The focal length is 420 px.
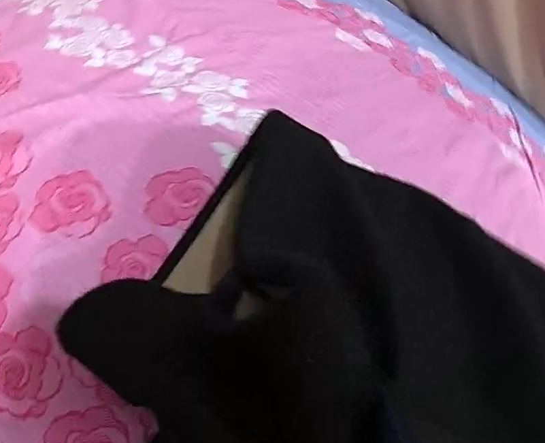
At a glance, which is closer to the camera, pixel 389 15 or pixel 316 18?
pixel 316 18

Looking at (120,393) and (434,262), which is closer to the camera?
(120,393)

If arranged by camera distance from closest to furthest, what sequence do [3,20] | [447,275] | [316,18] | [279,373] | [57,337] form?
[279,373] → [57,337] → [447,275] → [3,20] → [316,18]

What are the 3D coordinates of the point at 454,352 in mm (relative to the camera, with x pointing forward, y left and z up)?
(174, -85, -59)

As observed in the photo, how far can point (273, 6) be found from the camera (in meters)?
0.365

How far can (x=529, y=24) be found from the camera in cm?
40.4

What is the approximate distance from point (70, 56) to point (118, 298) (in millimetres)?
173

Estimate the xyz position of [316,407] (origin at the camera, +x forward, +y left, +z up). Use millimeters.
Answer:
(93, -10, -45)

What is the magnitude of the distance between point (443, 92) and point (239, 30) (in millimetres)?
212

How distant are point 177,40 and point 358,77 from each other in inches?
5.71

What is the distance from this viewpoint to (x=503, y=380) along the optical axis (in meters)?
0.170

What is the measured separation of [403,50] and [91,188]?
1.247 feet

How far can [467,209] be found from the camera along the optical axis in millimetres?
260

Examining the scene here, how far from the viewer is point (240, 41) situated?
293 mm

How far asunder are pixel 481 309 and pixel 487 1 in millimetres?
429

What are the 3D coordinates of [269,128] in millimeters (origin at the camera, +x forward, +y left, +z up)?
(220, 2, 50)

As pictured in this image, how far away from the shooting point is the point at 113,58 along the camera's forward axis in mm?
228

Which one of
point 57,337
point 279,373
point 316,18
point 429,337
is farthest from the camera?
point 316,18

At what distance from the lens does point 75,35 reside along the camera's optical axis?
0.233 meters

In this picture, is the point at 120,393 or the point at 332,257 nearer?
the point at 120,393

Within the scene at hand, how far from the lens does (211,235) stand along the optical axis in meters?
0.172

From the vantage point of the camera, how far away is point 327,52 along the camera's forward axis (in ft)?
1.094

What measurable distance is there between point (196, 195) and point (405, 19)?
46.2 cm
